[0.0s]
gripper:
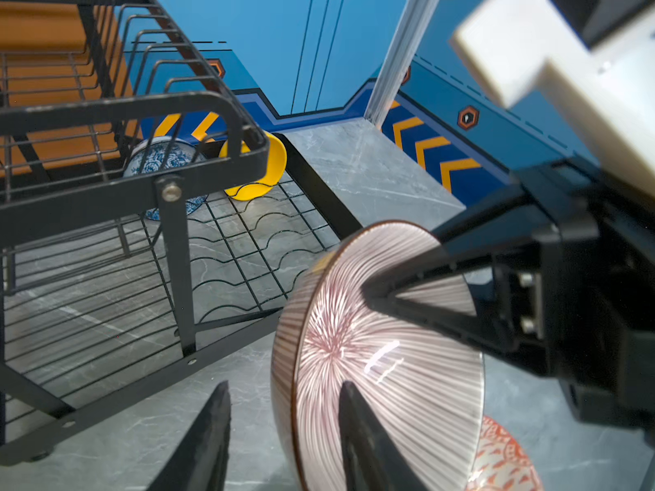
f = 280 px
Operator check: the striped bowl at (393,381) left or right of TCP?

right

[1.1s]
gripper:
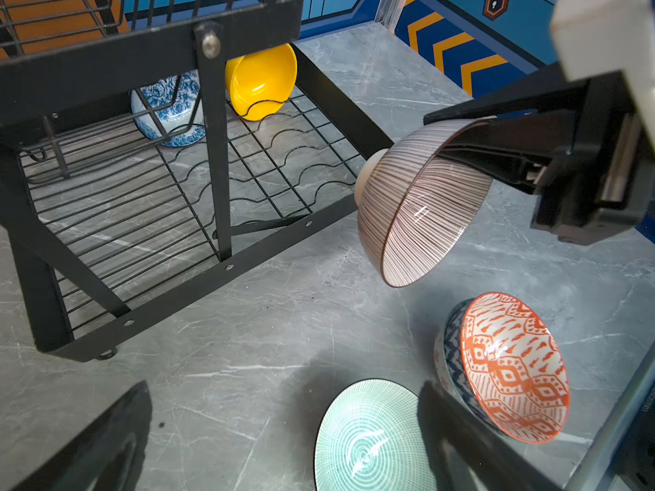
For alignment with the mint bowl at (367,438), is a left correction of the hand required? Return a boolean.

false

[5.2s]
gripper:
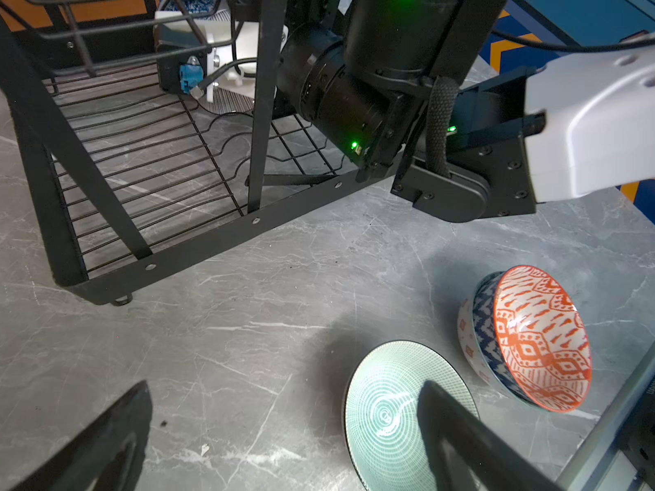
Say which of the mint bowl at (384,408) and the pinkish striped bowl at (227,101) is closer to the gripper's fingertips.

the mint bowl

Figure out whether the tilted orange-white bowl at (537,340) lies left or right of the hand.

right

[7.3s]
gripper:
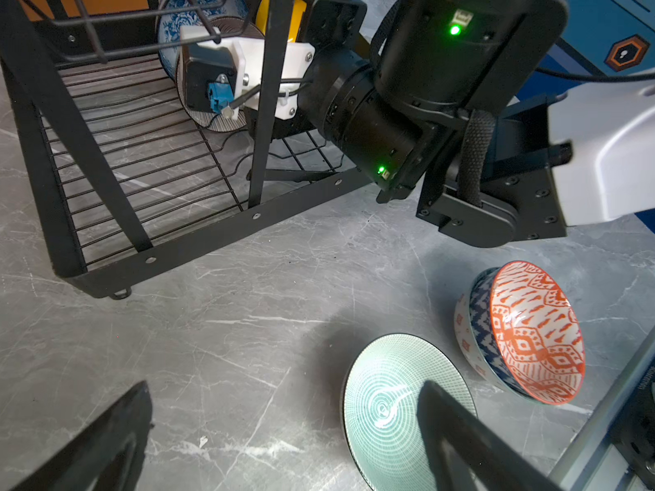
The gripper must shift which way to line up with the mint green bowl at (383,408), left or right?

right

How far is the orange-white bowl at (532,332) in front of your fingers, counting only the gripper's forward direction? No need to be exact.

around 6 inches

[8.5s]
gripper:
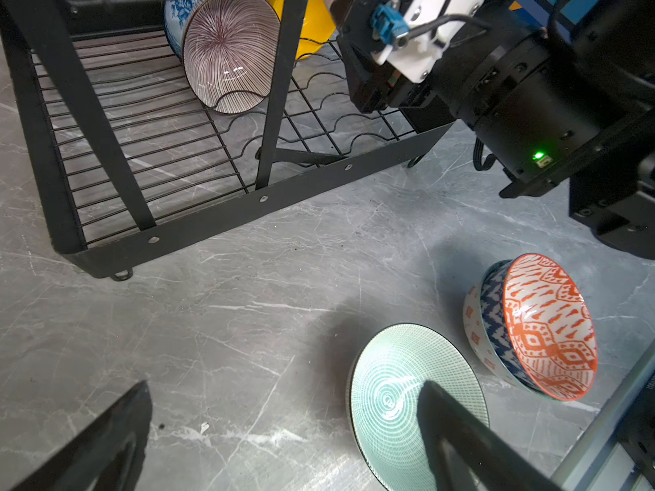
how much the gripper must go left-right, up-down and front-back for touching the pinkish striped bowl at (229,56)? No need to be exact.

2 inches left / 5 inches up / 13 inches forward

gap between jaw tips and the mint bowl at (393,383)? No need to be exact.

around 8 inches

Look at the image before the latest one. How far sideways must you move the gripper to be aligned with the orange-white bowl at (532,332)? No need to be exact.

10 inches right

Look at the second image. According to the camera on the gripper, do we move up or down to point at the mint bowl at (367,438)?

down

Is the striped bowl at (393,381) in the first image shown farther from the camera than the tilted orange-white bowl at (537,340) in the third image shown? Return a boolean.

false

